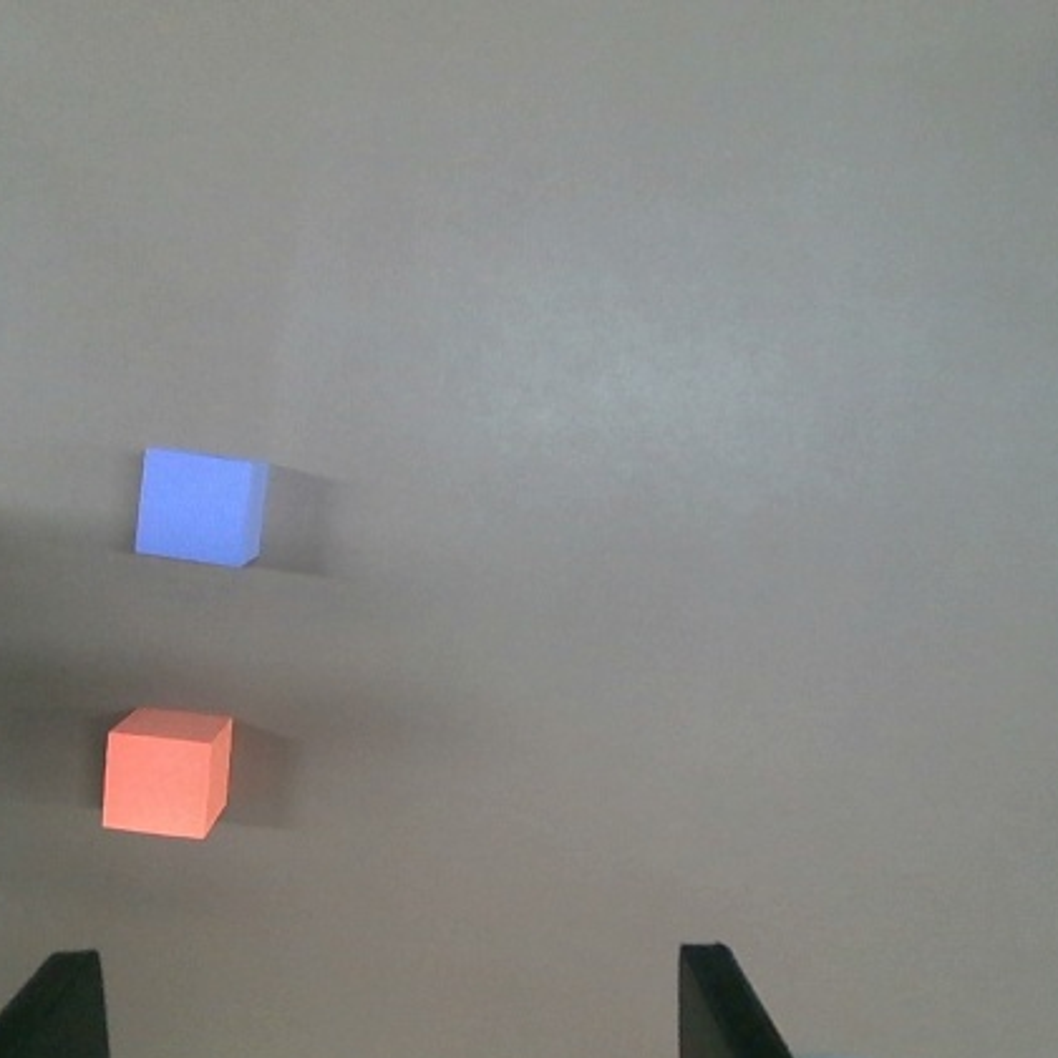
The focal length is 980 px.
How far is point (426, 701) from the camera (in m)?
0.634
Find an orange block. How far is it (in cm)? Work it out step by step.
Location: (167, 756)
Endpoints: (159, 832), (173, 712)
Apparent span = sqrt((173 - 159)^2 + (832 - 712)^2) = 121 px
Actual span: about 7.5 cm
Depth = focal length * actual span / apparent span = 980 * 7.5 / 121 = 60.7 cm
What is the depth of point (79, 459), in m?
0.606
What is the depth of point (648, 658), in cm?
63.0
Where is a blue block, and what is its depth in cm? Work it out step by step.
Location: (202, 505)
Endpoints: (195, 559), (208, 457)
Apparent span = sqrt((208 - 195)^2 + (559 - 457)^2) = 103 px
Actual span: about 5.8 cm
Depth = focal length * actual span / apparent span = 980 * 5.8 / 103 = 55.2 cm
